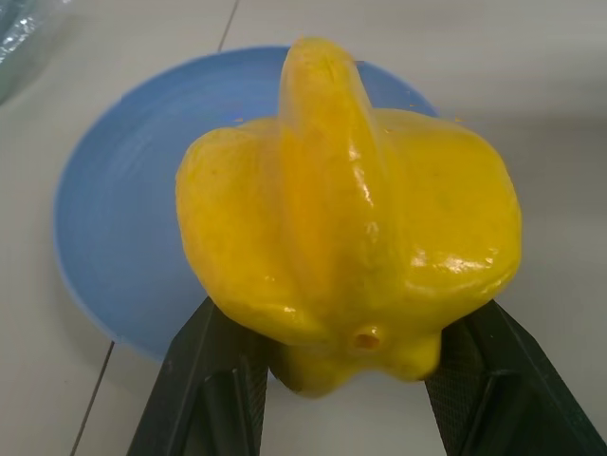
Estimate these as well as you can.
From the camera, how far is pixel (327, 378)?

70 mm

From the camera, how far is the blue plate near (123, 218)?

187 mm

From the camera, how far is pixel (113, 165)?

200 mm

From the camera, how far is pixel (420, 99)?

200 mm

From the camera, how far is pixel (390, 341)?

61 mm

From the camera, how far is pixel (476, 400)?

63 mm

